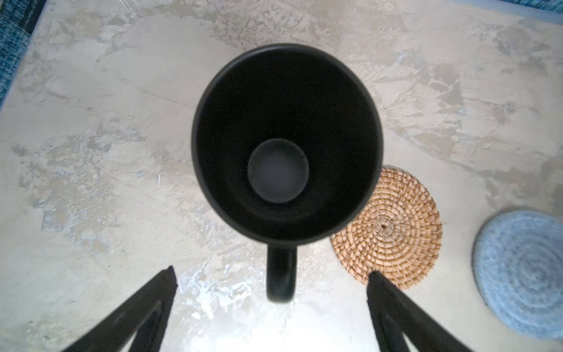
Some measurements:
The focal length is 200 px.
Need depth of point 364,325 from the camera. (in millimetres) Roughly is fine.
179 millimeters.
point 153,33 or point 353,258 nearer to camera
Point 353,258.
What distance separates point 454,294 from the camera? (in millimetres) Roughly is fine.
183 millimeters.
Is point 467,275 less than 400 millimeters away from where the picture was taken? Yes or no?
Yes.
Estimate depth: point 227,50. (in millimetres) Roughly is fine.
219 millimeters.
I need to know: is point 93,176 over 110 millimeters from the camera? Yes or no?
Yes.
